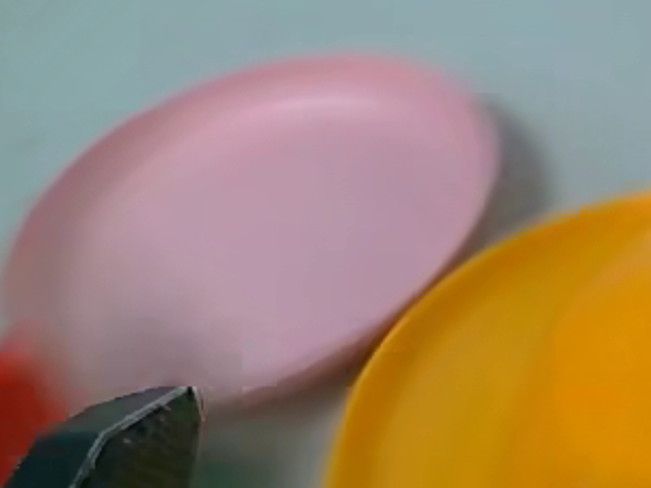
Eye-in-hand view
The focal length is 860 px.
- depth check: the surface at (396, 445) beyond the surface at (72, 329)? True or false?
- False
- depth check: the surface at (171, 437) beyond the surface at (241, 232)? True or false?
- False
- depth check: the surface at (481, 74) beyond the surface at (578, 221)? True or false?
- True
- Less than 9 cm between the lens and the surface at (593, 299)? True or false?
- False
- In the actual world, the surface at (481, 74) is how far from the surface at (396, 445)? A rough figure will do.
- About 20 cm apart.
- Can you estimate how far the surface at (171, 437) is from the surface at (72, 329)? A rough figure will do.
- I'd say 23 cm.
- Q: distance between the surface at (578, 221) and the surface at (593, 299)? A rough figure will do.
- 7 cm or so.
